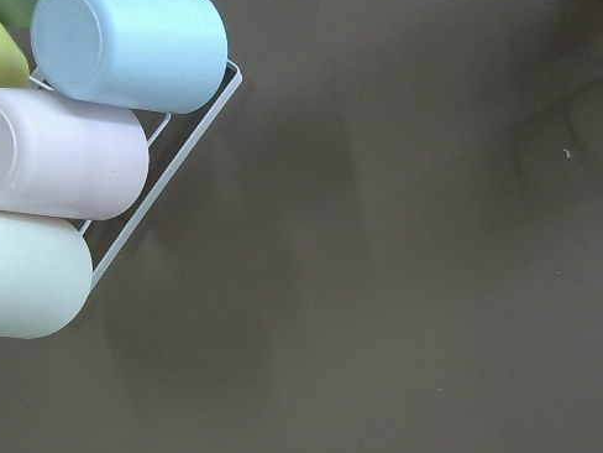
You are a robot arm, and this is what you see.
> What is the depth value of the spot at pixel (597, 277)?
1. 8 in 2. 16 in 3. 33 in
2
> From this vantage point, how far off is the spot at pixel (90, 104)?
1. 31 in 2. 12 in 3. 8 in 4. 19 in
2
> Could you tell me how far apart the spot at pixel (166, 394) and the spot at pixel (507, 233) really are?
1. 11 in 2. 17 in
1
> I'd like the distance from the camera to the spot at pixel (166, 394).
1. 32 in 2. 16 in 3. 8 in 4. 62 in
2
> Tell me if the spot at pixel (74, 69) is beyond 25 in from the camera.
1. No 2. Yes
1
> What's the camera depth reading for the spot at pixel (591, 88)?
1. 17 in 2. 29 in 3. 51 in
1
